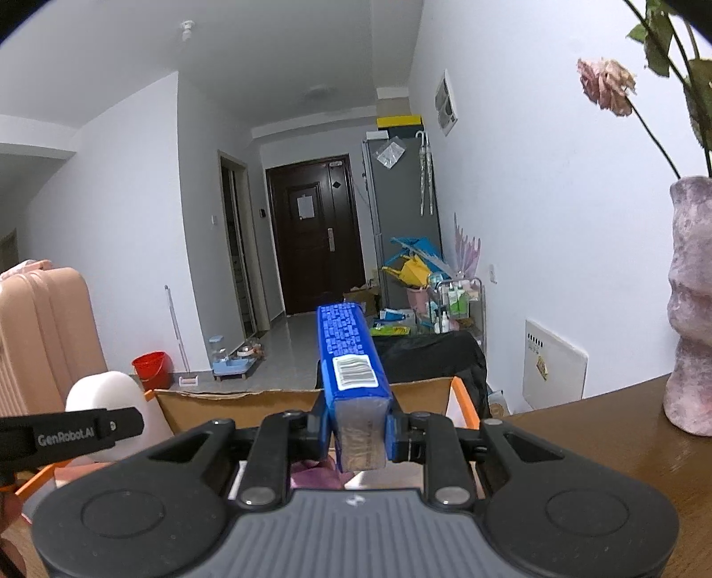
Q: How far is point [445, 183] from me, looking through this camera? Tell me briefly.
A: Point [445, 183] has a depth from the camera of 2.2 metres.
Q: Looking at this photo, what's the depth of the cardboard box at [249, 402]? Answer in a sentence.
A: The image puts the cardboard box at [249, 402] at a depth of 0.3 metres.
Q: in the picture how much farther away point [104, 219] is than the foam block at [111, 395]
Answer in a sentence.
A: The extra depth of point [104, 219] over the foam block at [111, 395] is 2.1 metres.
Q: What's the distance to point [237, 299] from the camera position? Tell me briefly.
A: In camera coordinates, point [237, 299] has a depth of 3.2 metres.
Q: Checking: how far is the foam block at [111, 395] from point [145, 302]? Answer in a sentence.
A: Measured in 3D, the distance from the foam block at [111, 395] to point [145, 302] is 2.8 metres.
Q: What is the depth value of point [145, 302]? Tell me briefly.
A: Along the camera's viewing axis, point [145, 302] is 2.4 metres out.
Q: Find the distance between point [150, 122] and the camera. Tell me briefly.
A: Measured from the camera, point [150, 122] is 2.0 metres away.
